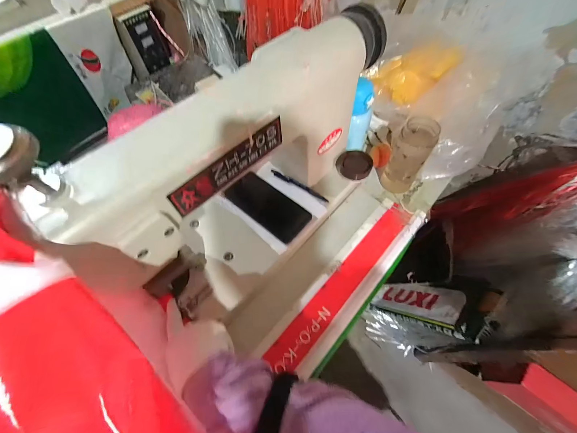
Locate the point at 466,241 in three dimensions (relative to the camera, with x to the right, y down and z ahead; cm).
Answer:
(61.7, 8.6, 88.1)

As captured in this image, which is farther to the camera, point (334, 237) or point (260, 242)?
point (334, 237)

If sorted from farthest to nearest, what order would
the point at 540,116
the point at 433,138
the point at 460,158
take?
the point at 540,116, the point at 460,158, the point at 433,138

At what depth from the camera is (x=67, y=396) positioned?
0.541 feet

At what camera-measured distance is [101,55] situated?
116.5 cm

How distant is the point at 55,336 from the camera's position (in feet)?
0.530

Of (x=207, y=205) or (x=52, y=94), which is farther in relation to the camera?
(x=52, y=94)

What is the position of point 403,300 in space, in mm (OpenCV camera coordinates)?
(424, 312, 941)

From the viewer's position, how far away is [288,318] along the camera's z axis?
44.3cm

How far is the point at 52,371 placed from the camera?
0.519 ft

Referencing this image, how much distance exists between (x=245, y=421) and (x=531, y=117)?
2.993 feet

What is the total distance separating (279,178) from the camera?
517mm

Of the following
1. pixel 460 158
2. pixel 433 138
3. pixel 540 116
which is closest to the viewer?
pixel 433 138

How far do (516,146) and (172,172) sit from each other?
2.975ft

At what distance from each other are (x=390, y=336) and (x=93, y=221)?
1.104 m

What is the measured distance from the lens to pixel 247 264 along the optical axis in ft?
1.431

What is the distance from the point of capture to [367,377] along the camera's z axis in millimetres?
964

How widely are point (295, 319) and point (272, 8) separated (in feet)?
2.844

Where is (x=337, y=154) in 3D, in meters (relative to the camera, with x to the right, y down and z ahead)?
(0.098, -0.125, 0.511)

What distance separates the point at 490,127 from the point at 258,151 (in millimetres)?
582

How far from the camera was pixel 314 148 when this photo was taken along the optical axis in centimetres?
43.9

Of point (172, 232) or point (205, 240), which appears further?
point (205, 240)

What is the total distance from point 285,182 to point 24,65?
1.220 metres
